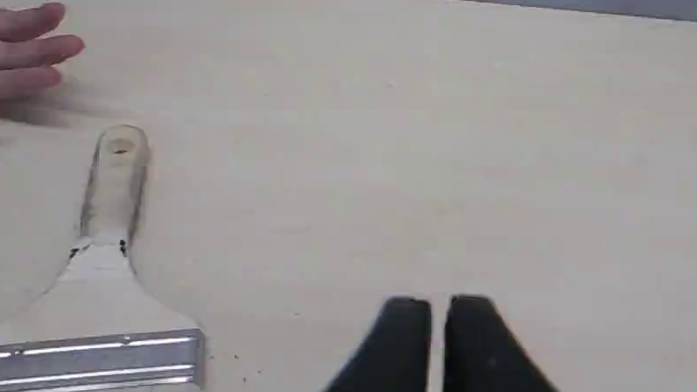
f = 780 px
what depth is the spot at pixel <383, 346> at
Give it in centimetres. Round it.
Its depth is about 10 cm.

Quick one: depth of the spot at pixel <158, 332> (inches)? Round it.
Estimated at 14 in.

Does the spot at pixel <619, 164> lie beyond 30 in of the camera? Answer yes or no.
No

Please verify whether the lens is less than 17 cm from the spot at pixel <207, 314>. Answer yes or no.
No

